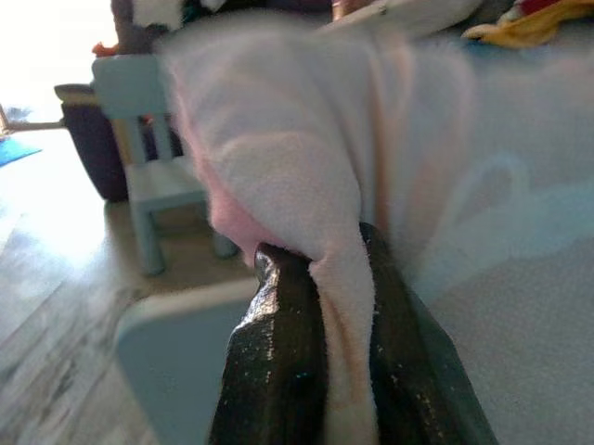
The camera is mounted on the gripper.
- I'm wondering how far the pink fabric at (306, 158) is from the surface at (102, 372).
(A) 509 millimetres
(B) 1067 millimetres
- (B) 1067 millimetres
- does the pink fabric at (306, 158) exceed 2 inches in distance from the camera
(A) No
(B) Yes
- (B) Yes
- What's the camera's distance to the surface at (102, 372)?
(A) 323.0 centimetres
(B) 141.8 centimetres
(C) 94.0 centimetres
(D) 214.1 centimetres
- (C) 94.0 centimetres
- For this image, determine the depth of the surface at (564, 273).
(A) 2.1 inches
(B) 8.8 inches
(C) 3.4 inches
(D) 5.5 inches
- (C) 3.4 inches
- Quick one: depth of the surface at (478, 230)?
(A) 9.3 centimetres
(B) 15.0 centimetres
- (A) 9.3 centimetres
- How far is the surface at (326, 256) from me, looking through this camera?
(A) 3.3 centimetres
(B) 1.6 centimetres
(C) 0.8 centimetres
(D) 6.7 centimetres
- (D) 6.7 centimetres
